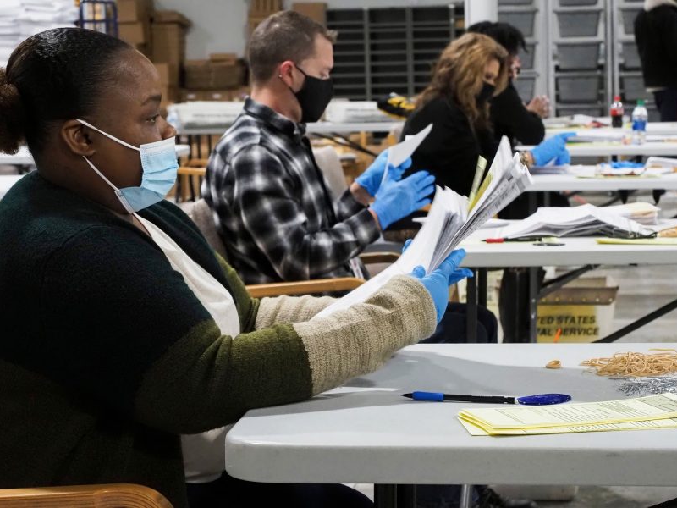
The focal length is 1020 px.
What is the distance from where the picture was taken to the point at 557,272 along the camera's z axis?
4660 millimetres

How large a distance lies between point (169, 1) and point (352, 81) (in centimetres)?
243

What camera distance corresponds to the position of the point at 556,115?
1045 cm

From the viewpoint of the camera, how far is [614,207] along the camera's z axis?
2.71 meters

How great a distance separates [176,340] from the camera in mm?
1125

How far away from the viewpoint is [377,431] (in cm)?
109

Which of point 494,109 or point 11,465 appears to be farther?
point 494,109

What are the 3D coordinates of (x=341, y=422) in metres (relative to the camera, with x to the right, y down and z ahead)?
(0.00, 0.19, 1.13)

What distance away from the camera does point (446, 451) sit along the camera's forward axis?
1.03m

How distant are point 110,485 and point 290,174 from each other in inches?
54.5

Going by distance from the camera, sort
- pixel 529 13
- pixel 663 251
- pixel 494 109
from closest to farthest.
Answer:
pixel 663 251
pixel 494 109
pixel 529 13

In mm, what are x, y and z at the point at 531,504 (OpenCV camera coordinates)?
(434, 561, 2291)

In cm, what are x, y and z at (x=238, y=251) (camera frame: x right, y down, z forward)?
(-24, -1, 243)

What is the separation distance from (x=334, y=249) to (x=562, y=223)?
55 cm

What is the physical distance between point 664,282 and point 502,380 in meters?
4.65

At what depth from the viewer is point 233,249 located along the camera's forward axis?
2439 millimetres

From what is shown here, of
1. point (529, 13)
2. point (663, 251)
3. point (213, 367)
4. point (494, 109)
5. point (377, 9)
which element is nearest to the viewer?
point (213, 367)

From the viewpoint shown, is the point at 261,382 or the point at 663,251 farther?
the point at 663,251

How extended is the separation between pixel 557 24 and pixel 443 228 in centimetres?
922

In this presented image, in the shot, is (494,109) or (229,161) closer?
(229,161)

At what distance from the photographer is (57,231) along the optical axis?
3.76 feet

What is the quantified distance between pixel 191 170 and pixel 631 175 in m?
3.63

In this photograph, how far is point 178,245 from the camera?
150cm
